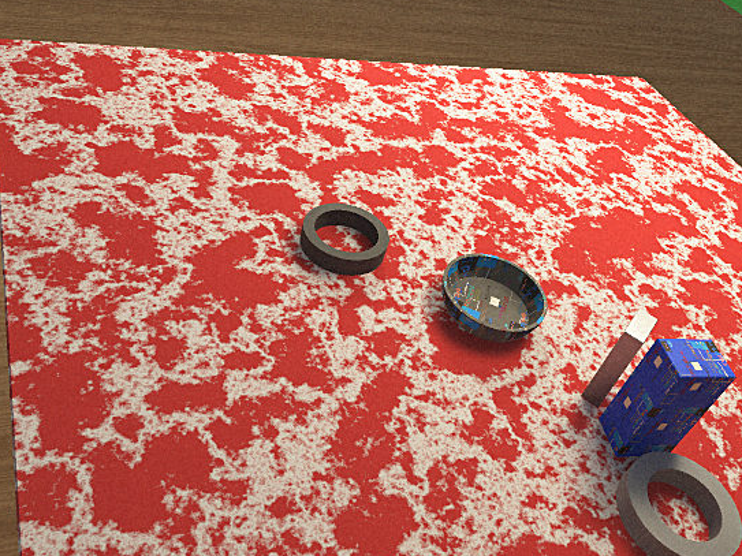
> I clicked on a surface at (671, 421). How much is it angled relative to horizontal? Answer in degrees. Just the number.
90
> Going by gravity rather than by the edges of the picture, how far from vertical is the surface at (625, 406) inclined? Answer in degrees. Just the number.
0
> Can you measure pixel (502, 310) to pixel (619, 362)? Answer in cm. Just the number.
16.2
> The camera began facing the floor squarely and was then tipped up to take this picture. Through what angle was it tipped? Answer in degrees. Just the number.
49
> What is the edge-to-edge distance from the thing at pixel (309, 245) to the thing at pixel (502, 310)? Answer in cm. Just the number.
7.2
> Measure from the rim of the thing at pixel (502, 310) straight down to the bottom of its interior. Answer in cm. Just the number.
2.7
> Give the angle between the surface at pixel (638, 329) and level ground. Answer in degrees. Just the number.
1
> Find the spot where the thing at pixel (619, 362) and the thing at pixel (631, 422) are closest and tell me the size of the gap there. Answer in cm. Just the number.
1.5
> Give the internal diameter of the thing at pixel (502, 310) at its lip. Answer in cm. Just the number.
11.8
